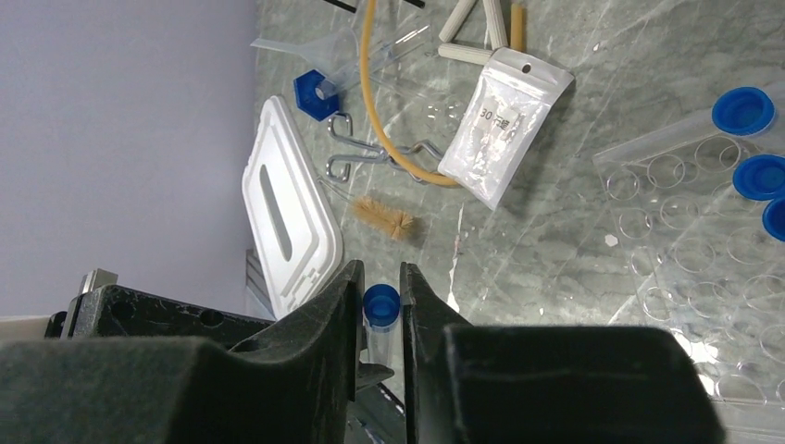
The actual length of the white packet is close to nine centimetres.
